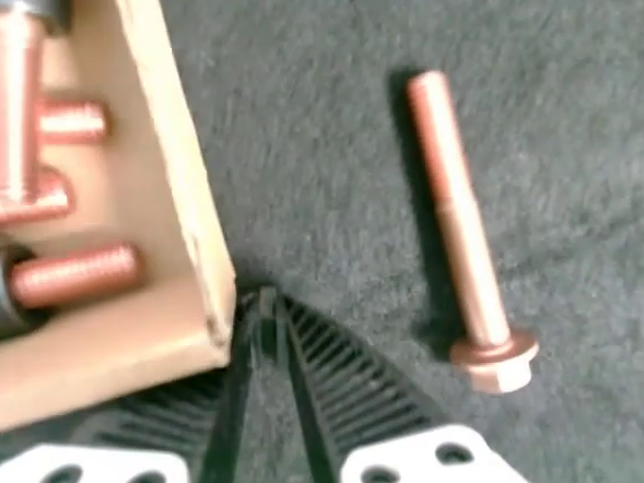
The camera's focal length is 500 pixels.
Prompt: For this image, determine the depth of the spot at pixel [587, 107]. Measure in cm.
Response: 13.6

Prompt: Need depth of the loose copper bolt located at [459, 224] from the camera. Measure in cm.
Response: 13.3

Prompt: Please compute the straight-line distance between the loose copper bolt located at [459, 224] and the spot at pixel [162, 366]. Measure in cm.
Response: 8.2

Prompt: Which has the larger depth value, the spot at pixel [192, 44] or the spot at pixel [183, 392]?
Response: spot at pixel [192, 44]

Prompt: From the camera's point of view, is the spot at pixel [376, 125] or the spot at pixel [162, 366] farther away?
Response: spot at pixel [376, 125]

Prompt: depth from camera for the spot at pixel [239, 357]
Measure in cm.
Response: 10.4

